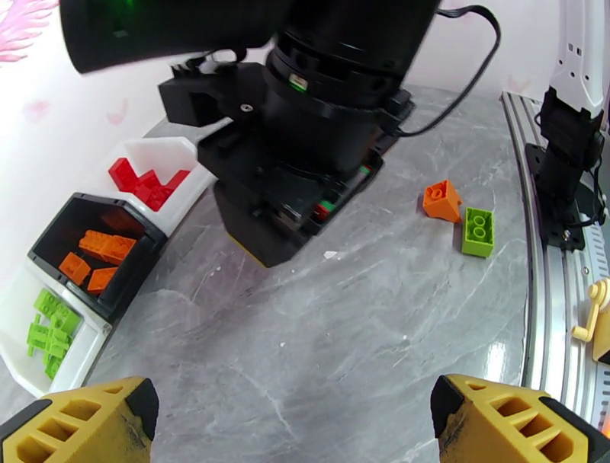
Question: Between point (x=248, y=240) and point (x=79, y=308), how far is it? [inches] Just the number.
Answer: 8.7

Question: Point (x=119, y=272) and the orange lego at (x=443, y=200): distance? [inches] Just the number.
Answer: 13.9

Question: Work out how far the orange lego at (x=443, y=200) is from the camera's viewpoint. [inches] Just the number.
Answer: 12.1

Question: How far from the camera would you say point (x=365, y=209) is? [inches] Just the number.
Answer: 13.9

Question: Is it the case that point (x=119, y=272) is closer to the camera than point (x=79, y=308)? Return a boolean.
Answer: false

